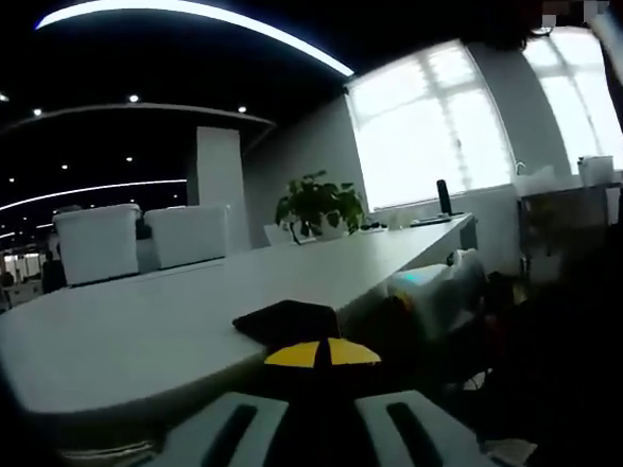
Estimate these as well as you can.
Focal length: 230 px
Operator: What's the distance from my viewpoint to the spot at pixel (464, 99)?
Robot: 163 centimetres
Operator: Give me the range from the camera to the spot at pixel (305, 252).
Robot: 62 centimetres
Operator: Which of these is closer to the viewer: the spot at pixel (486, 252) or the spot at pixel (350, 238)?
Robot: the spot at pixel (350, 238)
